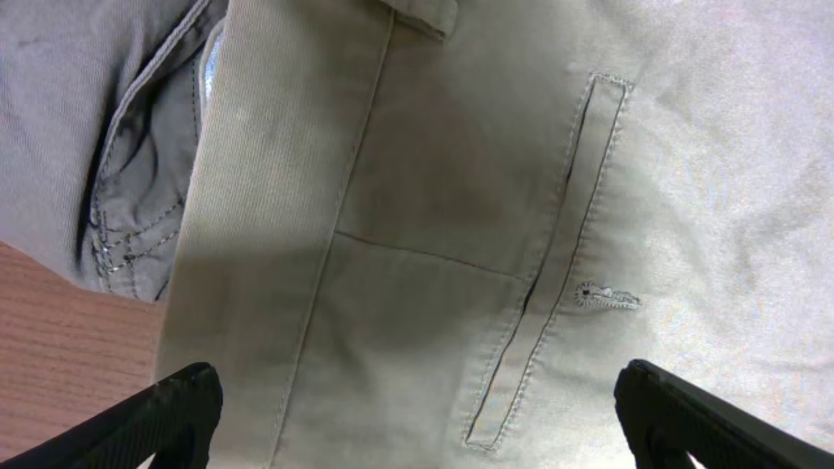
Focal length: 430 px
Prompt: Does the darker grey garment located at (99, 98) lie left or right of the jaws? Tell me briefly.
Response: Looks like left.

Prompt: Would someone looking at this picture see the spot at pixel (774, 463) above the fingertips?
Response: No.

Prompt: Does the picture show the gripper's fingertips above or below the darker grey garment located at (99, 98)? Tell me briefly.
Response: In the picture, the gripper's fingertips are below the darker grey garment located at (99, 98).

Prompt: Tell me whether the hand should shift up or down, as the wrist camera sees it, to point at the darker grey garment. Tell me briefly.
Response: Up, toward the darker grey garment.

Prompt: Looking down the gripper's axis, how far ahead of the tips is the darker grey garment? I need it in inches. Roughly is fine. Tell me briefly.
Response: 2 inches along the approach axis.

